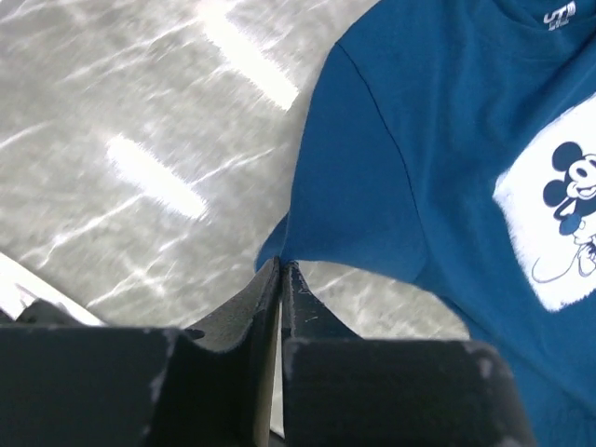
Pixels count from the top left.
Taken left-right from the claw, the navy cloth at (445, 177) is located 134 millimetres to the right.
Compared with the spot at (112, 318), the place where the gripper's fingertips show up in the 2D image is higher.
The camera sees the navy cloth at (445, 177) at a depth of 316 millimetres.
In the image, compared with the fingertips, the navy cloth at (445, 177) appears higher.
